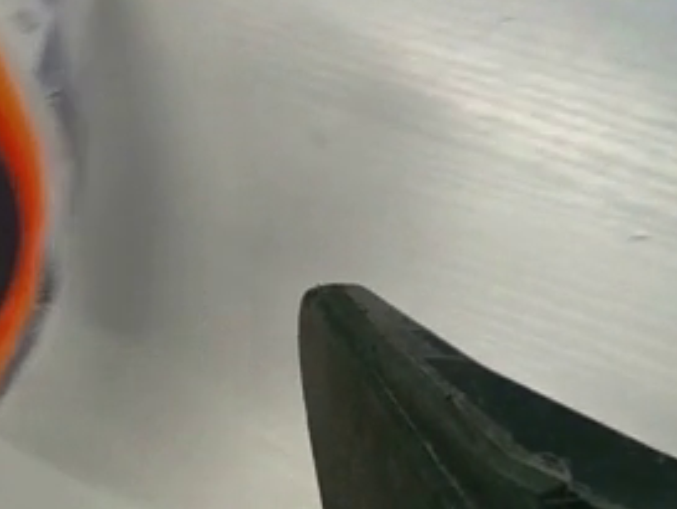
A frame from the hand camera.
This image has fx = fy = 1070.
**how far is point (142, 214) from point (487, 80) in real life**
13.7 centimetres

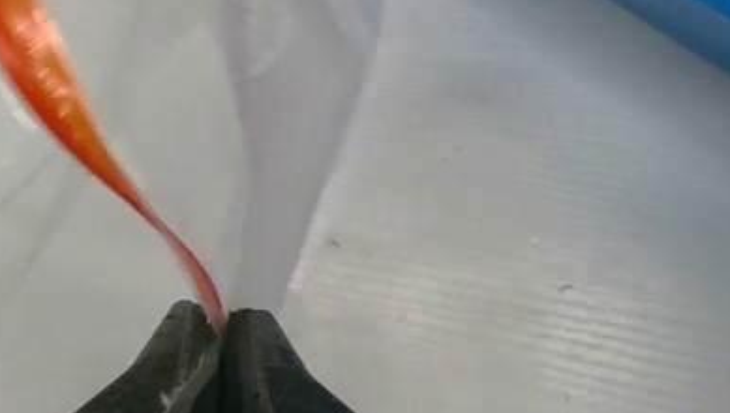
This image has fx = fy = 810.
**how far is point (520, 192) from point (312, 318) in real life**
11.4 centimetres

